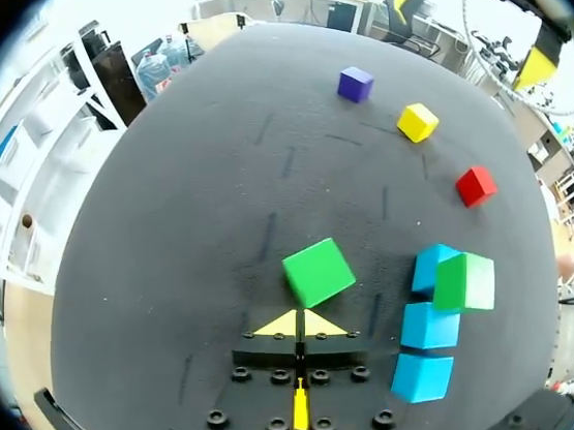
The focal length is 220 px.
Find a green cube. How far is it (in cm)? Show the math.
Pixel: (318, 271)
Edge pixels: (292, 286), (344, 258)
Span in pixels = √((344 - 292)² + (286 - 258)²) = 59 px
Actual span ≈ 3.2 cm
Depth = focal length × actual span / span in pixels = 220 × 3.2 / 59 = 11.9 cm
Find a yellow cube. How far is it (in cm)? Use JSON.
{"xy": [417, 121], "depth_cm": 17.9}
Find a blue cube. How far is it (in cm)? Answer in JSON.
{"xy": [421, 377], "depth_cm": 9.3}
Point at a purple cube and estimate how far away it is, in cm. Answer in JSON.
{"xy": [355, 86], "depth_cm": 19.7}
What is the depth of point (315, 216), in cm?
15.9
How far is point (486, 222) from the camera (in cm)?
17.1
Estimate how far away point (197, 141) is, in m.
0.180
